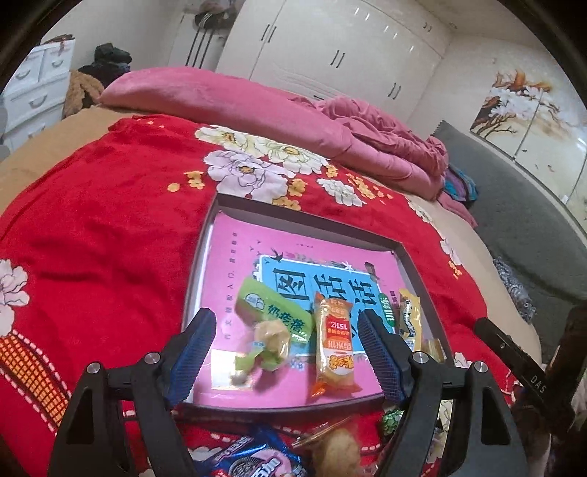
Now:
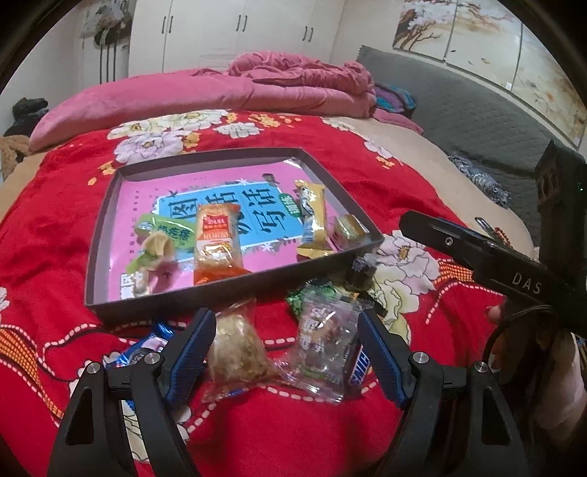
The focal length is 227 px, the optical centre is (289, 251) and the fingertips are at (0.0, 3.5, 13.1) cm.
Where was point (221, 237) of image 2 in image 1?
[345, 349]
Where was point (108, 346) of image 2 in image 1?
[194, 440]
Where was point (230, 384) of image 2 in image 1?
out of view
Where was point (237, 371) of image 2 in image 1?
out of view
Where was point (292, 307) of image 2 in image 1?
[385, 424]
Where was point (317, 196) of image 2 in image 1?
[417, 313]
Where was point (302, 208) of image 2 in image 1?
[403, 322]
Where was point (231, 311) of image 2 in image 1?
[339, 425]
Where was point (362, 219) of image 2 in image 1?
[443, 344]
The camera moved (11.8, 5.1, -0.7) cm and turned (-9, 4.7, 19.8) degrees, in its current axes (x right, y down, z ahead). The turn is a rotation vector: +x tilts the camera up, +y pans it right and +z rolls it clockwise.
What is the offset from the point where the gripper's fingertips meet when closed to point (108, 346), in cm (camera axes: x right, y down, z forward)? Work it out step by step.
Match in image 1: (194, 440)
Lens distortion: too large to triangulate
Depth by eye ~ 12.8 cm
Right of the camera ~ -14.7 cm
Down from the camera ~ 7.7 cm
Offset = (right, down, depth) - fingertips = (-14.7, 7.7, 12.8) - (0.0, 3.5, 13.1) = (-14.7, 4.2, -0.3) cm
Is that point where the fingertips would close? no
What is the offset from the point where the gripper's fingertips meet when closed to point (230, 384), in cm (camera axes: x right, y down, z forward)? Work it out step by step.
Match in image 1: out of view, so can't triangulate
Depth by eye ~ 13.3 cm
Right of the camera ~ -4.0 cm
Down from the camera ~ 9.1 cm
Offset = (right, down, depth) - fingertips = (-4.0, 9.1, 13.3) - (0.0, 3.5, 13.1) = (-4.0, 5.6, 0.2) cm
Is that point where the fingertips would close? no
